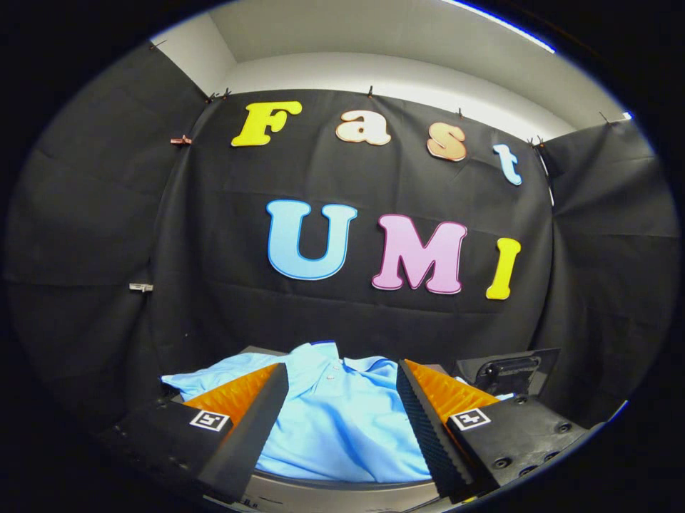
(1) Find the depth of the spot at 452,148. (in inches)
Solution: Around 34.8 inches.
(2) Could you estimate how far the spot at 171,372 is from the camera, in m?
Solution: Around 0.702 metres.
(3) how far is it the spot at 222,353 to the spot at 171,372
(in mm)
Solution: Around 345 millimetres.
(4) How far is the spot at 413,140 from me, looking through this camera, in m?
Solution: Around 0.870 metres.
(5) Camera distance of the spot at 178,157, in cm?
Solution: Around 73.7 centimetres.
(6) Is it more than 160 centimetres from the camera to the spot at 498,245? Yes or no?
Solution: No.
